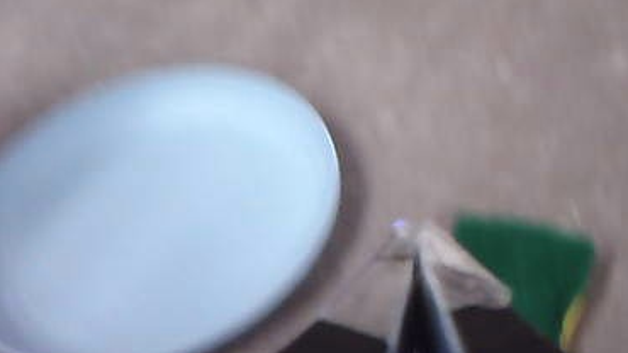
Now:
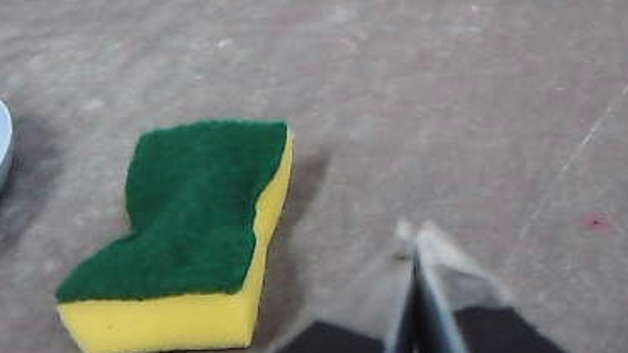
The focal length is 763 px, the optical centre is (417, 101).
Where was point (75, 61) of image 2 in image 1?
[365, 55]
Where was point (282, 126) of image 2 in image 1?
[593, 237]
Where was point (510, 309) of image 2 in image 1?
on the gripper
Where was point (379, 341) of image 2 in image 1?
on the gripper
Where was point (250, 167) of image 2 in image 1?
[564, 278]
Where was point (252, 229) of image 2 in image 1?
out of view
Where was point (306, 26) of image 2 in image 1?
[585, 65]
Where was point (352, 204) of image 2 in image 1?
out of view
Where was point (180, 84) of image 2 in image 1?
[467, 112]
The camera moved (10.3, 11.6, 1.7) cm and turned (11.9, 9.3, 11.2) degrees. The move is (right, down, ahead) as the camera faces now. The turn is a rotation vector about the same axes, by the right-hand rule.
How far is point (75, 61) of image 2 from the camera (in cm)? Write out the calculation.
In image 1: (365, 55)
Lens distortion: small
Corrected for the turn = (365, 55) rotated by (-11.9, -9.3, -11.2) degrees = (245, 238)
Shift in y = 238 - 61 = 177 px
Pixels from centre = 238 - 101 = 137 px
Depth = (focal length · move down - pixels from centre · move ahead) / shift = (763 · 11.6 - 137 · 1.7) / 177 = (8850.8 - 232.9) / 177 = 8617.9 / 177 = 48.7 cm
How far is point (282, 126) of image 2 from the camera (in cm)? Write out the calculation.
In image 1: (593, 237)
Lens distortion: small
Corrected for the turn = (593, 237) rotated by (-11.9, -9.3, -11.2) degrees = (512, 376)
Shift in y = 376 - 126 = 250 px
Pixels from centre = 376 - 101 = 275 px
Depth = (focal length · move down - pixels from centre · move ahead) / shift = (763 · 11.6 - 275 · 1.7) / 250 = (8850.8 - 467.5) / 250 = 8383.3 / 250 = 33.5 cm
